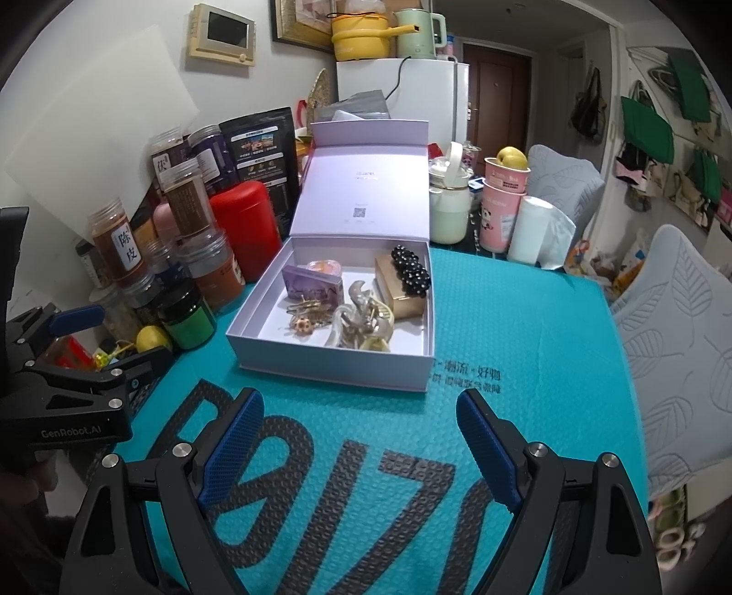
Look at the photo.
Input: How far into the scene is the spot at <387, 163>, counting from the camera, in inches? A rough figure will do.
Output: 18 inches
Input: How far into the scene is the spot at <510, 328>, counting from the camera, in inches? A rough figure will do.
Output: 13 inches
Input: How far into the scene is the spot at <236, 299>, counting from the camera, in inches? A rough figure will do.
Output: 16 inches
